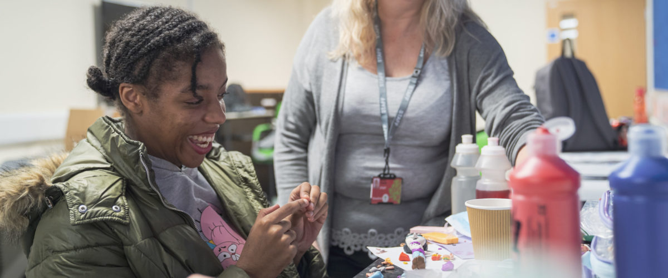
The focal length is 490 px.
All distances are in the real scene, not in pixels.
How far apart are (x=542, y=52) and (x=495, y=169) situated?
5322 mm

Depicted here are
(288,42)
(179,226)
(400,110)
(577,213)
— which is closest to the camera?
(577,213)

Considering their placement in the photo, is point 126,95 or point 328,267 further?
point 328,267

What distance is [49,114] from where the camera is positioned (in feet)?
13.5

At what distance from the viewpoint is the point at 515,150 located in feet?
3.89

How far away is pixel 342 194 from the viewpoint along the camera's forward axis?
58.5 inches

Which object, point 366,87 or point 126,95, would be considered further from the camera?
point 366,87

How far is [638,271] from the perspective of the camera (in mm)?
501

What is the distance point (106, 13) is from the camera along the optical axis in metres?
4.55

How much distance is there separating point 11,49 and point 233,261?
360 cm

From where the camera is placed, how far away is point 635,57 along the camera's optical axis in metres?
5.88

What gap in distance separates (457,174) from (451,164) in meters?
0.03

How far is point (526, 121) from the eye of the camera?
4.02 feet

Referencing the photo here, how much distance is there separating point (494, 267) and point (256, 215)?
683mm

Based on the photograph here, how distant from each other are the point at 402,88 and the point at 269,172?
4.01 metres

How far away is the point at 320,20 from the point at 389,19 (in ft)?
0.77

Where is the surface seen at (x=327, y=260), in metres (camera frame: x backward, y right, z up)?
(-1.46, -0.02, -0.36)

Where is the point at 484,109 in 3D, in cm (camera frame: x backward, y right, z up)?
(-139, 42, 8)

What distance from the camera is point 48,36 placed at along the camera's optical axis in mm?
4070

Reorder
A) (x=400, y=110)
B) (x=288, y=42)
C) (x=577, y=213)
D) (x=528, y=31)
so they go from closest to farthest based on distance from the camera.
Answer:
1. (x=577, y=213)
2. (x=400, y=110)
3. (x=528, y=31)
4. (x=288, y=42)

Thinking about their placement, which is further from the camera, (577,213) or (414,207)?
(414,207)

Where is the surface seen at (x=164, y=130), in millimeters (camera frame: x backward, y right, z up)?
(-1031, -353, 18)

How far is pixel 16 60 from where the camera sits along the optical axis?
3.78 m
